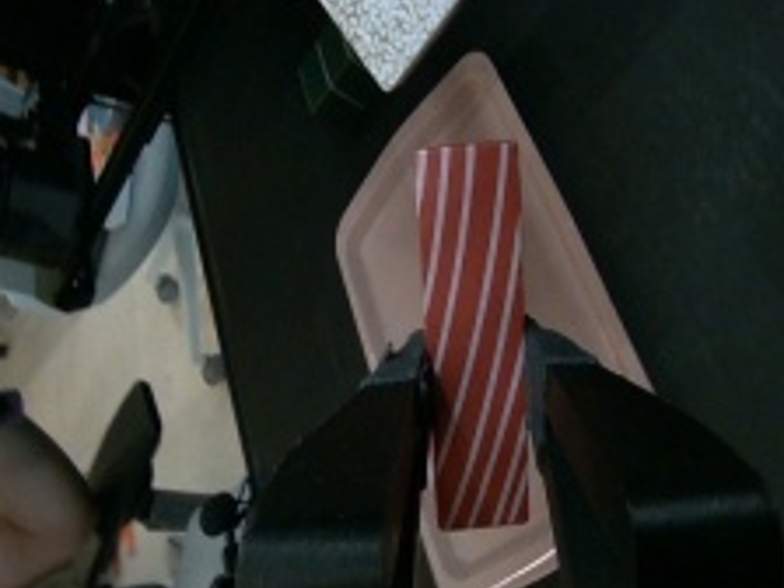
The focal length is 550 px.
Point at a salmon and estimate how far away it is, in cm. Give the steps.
Pixel: (474, 323)
Endpoints: (425, 337), (523, 334)
Span in the image = √((523 - 425)² + (337 - 334)²) = 98 px
Physical span ≈ 2.2 cm
Depth = focal length · physical span / span in the image = 550 · 2.2 / 98 = 12.3 cm
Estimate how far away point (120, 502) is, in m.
0.531
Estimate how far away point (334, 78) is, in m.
0.347
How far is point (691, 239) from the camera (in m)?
0.241
